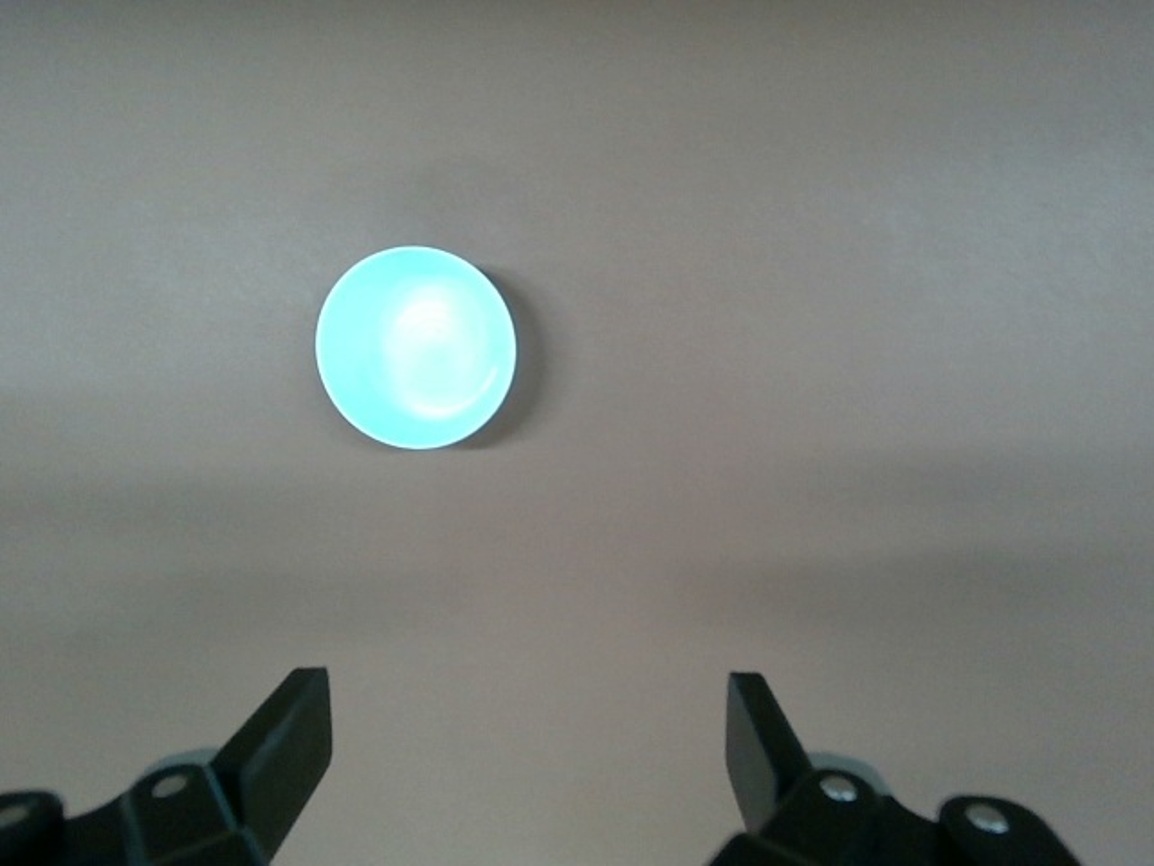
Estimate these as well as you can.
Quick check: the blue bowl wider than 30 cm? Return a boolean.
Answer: false
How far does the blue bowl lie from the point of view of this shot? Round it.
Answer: Close to 45 cm.
